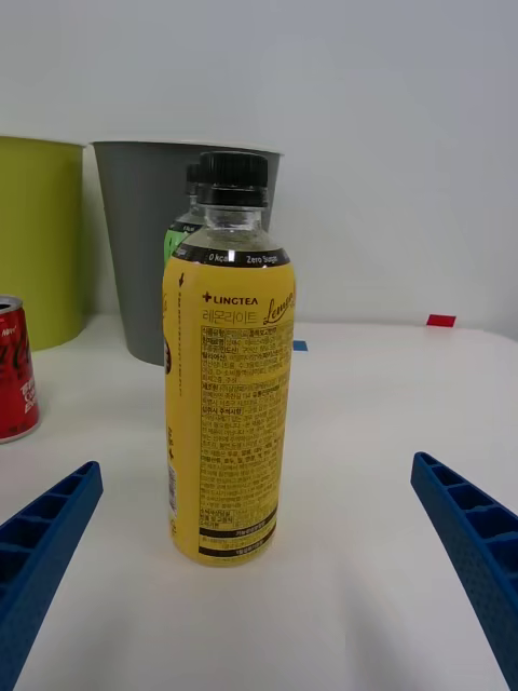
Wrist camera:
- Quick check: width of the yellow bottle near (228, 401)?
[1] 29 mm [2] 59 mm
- 2
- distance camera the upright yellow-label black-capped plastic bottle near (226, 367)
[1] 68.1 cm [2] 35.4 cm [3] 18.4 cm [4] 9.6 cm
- 3
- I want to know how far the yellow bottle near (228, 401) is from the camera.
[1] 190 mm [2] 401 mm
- 1
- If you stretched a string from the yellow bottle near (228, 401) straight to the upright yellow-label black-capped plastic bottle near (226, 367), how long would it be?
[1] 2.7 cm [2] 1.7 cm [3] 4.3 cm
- 2
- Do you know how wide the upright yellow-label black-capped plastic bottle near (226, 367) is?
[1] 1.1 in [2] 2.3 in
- 2
